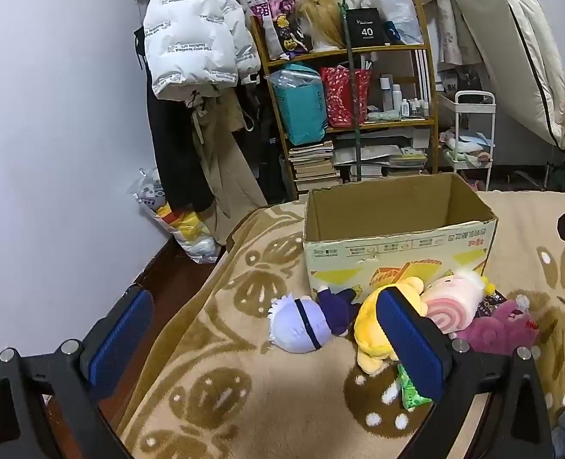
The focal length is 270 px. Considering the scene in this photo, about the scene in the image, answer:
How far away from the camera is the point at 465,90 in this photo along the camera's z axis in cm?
70.5

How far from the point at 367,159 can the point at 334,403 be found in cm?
103.2

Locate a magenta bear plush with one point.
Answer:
(499, 326)

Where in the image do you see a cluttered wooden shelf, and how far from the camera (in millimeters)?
(349, 104), 954 millimeters

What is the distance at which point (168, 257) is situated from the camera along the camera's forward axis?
48.55 inches

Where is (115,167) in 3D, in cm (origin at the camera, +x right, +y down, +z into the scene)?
(-68.5, -24.7, 91.4)

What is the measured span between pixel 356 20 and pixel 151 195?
3.552ft

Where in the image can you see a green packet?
(411, 393)

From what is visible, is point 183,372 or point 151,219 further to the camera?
point 151,219

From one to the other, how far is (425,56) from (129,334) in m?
1.213

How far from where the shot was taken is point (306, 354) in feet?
0.988

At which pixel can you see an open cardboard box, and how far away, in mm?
(398, 242), 274 mm

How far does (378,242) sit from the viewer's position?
27.5 cm

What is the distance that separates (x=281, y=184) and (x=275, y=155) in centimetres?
14.1

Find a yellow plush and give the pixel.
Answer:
[374,330]

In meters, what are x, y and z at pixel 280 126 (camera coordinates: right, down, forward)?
(-0.005, -0.431, 1.061)

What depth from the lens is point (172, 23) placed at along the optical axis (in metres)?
0.561

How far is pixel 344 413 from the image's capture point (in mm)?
229

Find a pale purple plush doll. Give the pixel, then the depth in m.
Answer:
[301,326], 0.281 m

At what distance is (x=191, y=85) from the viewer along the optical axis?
0.672 m

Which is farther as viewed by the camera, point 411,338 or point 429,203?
point 429,203

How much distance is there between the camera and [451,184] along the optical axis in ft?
1.192
